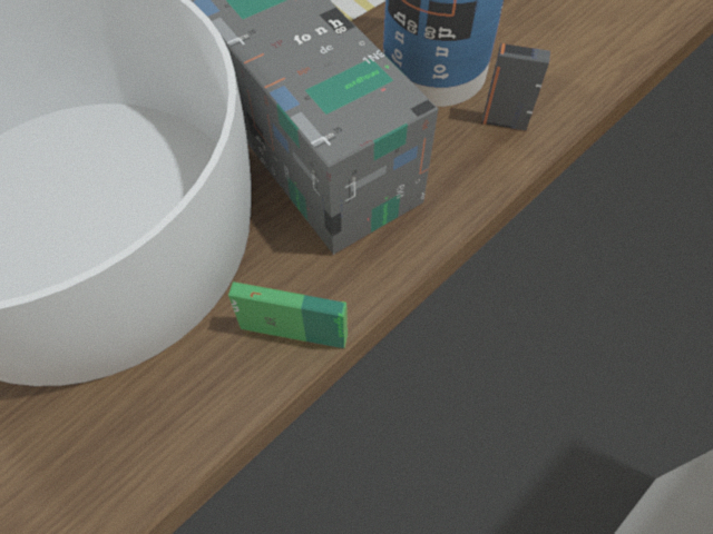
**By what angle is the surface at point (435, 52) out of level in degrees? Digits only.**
90

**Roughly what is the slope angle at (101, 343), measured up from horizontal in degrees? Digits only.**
86

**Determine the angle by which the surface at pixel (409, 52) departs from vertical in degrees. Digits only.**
0

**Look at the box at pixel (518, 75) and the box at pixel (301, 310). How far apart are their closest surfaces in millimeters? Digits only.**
154

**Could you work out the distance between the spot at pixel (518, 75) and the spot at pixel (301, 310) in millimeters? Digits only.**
172

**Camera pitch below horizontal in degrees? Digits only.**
60

